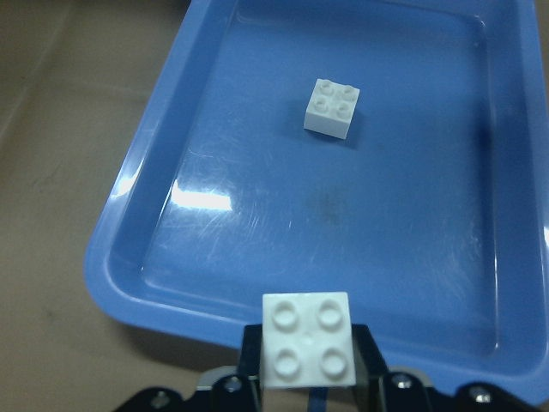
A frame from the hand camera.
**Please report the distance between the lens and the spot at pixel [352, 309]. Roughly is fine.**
24 cm.

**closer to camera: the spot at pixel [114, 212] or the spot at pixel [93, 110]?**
The spot at pixel [114, 212].

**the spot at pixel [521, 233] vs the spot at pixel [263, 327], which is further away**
The spot at pixel [521, 233].

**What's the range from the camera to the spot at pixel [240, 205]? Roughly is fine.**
26 cm.

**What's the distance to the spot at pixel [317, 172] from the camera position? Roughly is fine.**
28 cm.

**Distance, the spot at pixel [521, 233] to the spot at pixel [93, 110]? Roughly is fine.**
30 cm.

